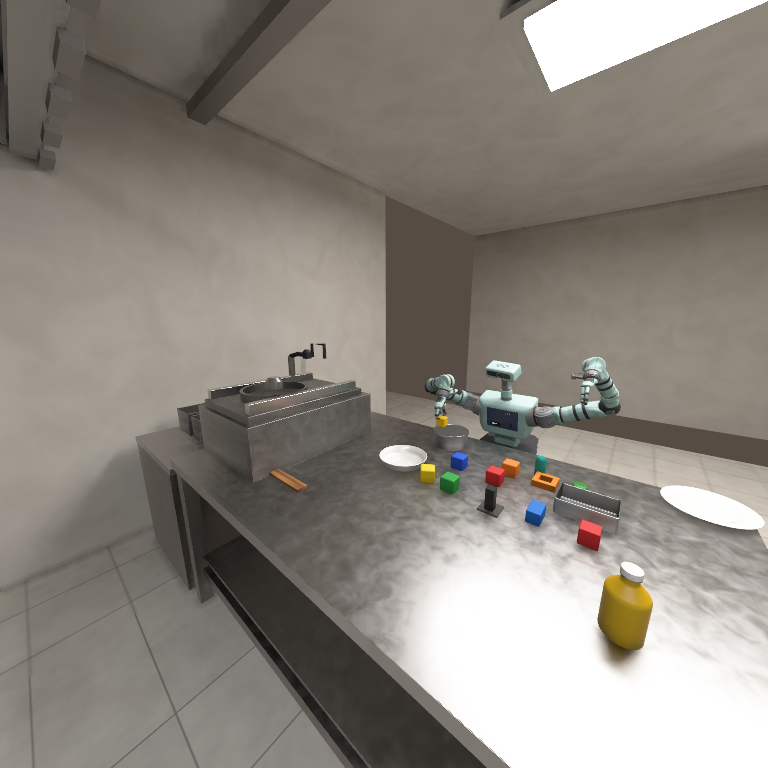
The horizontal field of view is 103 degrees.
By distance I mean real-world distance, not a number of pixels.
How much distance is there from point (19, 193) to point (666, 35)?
363.8cm

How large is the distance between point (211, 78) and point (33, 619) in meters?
3.322

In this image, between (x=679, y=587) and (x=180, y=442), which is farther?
(x=180, y=442)

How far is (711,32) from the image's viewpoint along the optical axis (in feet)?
5.593

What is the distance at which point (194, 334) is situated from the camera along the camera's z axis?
248.1 cm

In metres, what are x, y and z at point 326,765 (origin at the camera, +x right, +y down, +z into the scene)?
(-0.215, 1.429, 1.143)

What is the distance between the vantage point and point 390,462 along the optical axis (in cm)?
155.7

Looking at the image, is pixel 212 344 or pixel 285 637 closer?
pixel 285 637

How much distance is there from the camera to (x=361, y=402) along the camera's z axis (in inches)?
74.18

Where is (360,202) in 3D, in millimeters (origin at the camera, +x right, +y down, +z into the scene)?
(-280, -2160, 3629)

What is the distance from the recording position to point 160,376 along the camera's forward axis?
2.343 metres

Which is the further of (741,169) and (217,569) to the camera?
(741,169)

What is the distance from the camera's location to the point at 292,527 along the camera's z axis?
109.9 centimetres

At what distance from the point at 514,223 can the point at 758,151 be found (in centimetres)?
273.2

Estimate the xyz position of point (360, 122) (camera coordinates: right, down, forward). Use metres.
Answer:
(-0.192, -2.133, 2.488)

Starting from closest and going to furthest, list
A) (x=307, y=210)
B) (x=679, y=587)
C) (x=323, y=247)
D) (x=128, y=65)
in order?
(x=679, y=587) → (x=128, y=65) → (x=307, y=210) → (x=323, y=247)

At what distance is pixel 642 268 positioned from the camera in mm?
4572

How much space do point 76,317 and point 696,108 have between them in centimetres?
469.1

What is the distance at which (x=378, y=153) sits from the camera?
2966 millimetres

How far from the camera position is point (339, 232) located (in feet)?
11.332

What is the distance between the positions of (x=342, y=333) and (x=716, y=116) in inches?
146.55

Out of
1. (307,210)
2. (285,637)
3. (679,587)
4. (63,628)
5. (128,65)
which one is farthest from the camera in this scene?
(307,210)

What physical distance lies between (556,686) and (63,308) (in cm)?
289.5
